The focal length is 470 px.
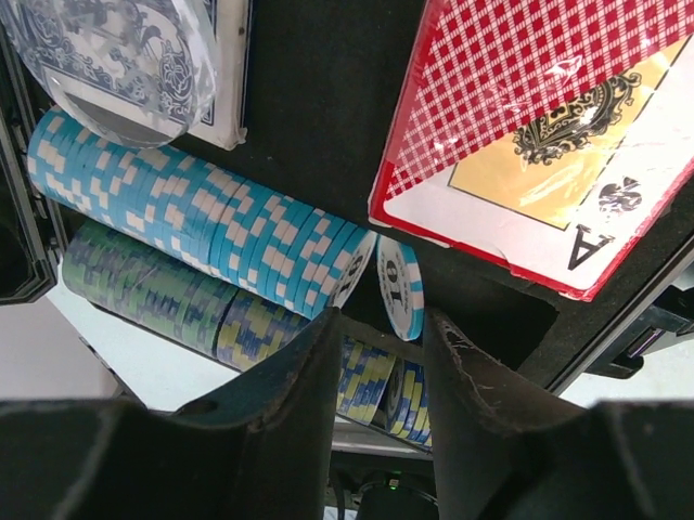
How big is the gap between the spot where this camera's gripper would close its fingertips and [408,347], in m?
0.03

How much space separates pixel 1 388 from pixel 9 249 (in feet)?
0.81

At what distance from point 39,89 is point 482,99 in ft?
0.48

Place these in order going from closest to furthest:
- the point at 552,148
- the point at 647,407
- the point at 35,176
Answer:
1. the point at 647,407
2. the point at 552,148
3. the point at 35,176

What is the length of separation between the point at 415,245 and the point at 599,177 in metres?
0.05

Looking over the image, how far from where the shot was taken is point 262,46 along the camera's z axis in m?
0.12

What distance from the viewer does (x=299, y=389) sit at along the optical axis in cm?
8.6

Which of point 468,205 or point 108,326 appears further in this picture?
point 108,326

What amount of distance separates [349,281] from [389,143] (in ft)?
0.17

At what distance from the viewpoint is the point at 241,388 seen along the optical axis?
0.283 feet

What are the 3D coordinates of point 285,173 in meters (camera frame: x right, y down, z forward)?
(-0.018, -0.026, 0.142)

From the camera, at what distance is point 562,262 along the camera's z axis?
0.12 metres

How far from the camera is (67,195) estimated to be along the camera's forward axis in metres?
0.16

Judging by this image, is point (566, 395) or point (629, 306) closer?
point (629, 306)

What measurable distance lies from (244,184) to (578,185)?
0.10 m

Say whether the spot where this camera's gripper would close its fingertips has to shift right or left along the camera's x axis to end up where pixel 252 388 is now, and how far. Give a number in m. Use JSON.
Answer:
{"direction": "left", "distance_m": 0.028}

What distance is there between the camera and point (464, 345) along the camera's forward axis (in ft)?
0.35

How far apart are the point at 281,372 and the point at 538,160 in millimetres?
73

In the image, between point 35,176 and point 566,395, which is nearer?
point 35,176

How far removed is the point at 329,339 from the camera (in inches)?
4.86

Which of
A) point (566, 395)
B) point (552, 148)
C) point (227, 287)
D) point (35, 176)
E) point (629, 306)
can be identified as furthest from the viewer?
point (566, 395)

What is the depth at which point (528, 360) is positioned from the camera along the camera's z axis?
0.15m

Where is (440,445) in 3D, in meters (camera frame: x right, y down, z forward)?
(0.021, 0.042, 0.102)

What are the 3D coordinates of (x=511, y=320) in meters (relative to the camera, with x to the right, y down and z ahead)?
(0.059, 0.021, 0.161)

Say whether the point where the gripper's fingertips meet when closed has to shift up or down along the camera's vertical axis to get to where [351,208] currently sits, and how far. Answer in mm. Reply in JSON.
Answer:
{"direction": "up", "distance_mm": 34}

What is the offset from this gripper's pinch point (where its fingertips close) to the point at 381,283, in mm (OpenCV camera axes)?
(1, -10, 11)

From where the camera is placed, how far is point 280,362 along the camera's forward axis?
10.0 cm
